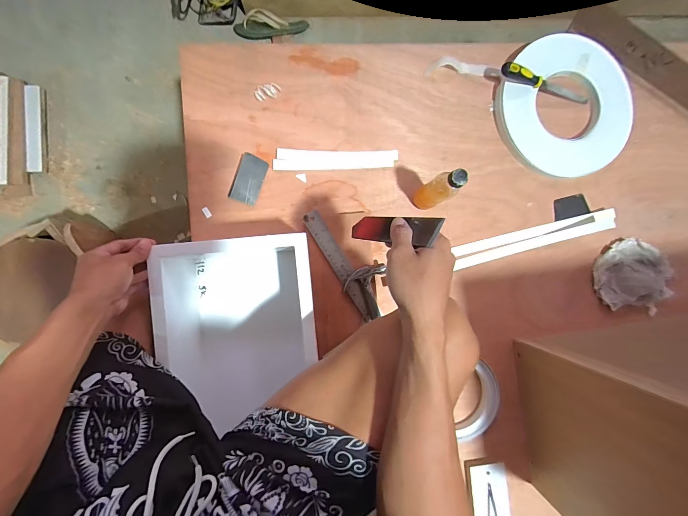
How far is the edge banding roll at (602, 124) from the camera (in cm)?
70.4
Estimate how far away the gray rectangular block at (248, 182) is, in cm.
64.1
